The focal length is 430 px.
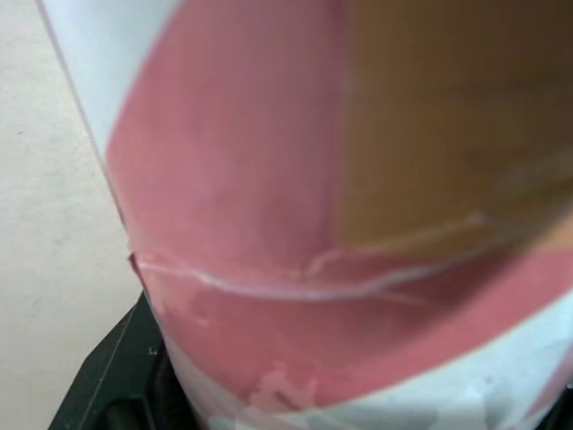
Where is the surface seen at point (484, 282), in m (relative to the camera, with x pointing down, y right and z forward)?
(0.014, 0.041, 0.088)

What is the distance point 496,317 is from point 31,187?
4.60 inches

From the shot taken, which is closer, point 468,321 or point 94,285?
point 468,321

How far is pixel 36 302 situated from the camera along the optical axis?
111mm

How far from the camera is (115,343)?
0.07m

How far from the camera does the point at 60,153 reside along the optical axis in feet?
0.39

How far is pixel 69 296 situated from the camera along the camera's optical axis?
0.11m

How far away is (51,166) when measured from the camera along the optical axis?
11.9 cm

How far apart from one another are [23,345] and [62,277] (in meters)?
0.02

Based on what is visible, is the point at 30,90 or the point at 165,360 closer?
the point at 165,360

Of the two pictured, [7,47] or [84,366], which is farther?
[7,47]

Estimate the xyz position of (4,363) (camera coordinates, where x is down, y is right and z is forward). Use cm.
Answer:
(3.7, -7.0, 10.7)

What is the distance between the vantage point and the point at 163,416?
65mm

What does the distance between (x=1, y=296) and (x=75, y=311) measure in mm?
19

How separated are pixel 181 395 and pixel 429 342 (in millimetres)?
41

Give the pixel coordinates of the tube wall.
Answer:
[311,235]

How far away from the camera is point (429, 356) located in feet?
0.21

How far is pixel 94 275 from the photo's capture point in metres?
0.11
